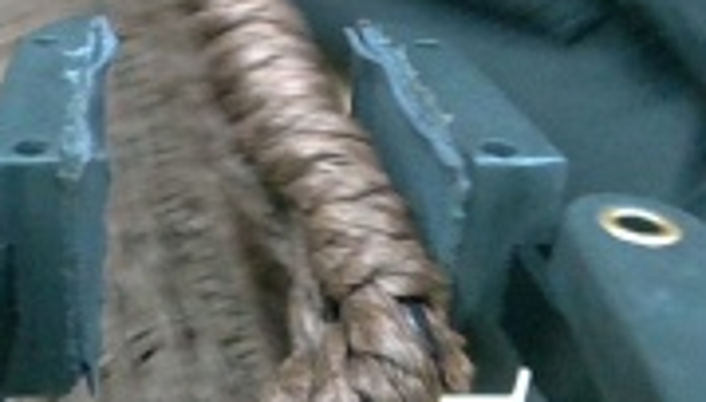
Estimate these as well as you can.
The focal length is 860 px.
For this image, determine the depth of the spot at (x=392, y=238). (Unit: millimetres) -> 100 millimetres
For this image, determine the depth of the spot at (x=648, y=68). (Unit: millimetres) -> 245 millimetres
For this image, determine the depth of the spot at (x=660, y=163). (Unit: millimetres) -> 232 millimetres
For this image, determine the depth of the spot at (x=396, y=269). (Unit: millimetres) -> 97 millimetres
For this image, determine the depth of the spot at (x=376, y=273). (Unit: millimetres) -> 97 millimetres
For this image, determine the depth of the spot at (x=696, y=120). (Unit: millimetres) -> 239 millimetres
